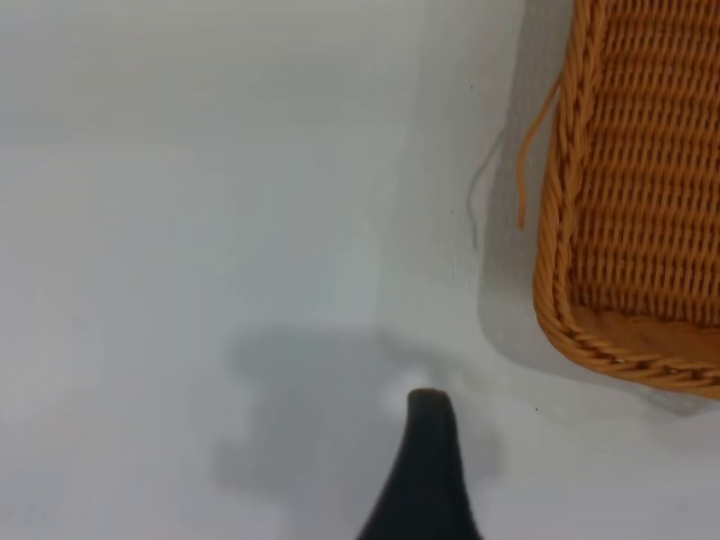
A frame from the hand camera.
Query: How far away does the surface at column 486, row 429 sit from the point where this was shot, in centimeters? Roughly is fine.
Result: 40
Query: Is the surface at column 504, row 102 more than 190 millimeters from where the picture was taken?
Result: yes
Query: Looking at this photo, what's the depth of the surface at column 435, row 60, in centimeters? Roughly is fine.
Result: 43
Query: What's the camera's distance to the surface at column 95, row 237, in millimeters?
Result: 416
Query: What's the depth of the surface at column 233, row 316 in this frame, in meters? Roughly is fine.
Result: 0.41
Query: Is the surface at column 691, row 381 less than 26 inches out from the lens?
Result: yes
